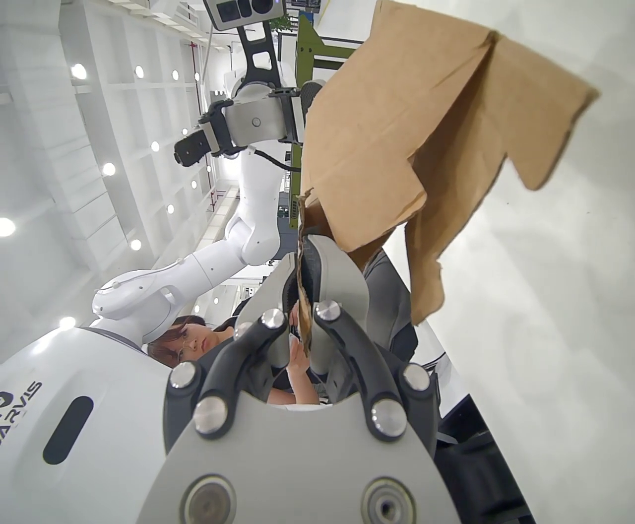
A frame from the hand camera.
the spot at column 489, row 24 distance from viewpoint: 21 centimeters
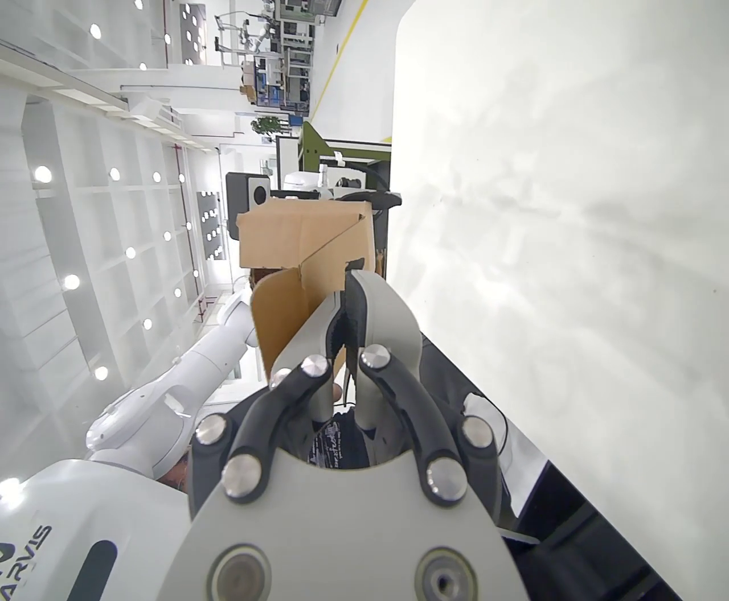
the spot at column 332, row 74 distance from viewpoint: 305 centimeters
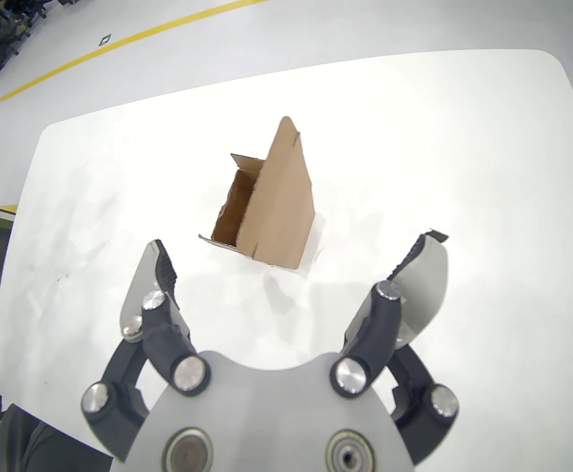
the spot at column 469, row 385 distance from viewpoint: 20 centimeters
